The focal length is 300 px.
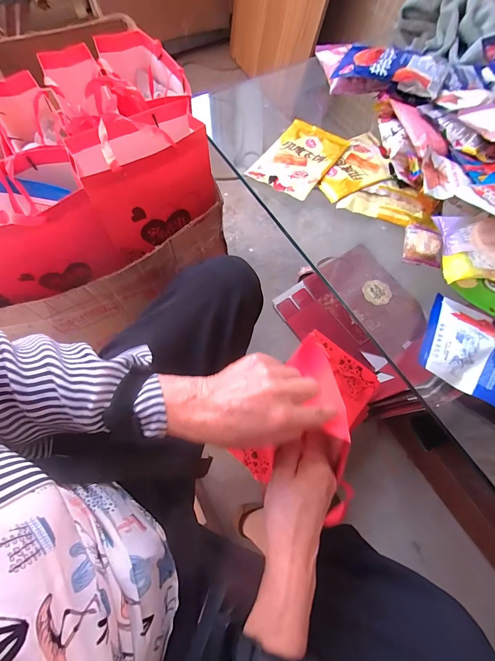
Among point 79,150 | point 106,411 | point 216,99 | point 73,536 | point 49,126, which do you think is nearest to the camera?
point 73,536

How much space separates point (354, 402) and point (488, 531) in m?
0.378

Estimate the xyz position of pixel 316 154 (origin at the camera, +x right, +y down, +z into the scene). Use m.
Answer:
(0.108, -0.275, 0.468)

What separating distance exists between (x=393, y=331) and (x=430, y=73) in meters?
0.577

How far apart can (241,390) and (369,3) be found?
4.121 feet

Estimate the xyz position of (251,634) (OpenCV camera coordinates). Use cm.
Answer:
(0.3, 23.5, 23.2)

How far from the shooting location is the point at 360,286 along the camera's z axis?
0.921 meters

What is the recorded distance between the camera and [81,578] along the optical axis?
208 mm

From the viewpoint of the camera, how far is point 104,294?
1.595ft

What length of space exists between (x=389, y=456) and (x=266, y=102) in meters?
1.460

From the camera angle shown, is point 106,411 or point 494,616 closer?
point 106,411

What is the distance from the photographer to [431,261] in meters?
0.392

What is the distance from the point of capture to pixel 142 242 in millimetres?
515

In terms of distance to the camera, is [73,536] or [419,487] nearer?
[73,536]

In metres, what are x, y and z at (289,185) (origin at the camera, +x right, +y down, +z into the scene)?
(0.062, -0.215, 0.444)

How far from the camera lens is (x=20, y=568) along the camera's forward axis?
0.571 feet

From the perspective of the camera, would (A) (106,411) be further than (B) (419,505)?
No

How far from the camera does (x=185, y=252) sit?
50.6 cm

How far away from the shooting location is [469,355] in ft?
1.104

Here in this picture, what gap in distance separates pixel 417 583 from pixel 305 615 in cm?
17.9

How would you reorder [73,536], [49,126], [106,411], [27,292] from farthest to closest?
1. [49,126]
2. [27,292]
3. [106,411]
4. [73,536]

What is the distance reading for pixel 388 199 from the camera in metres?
0.433

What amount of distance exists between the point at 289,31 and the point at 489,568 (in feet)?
5.626
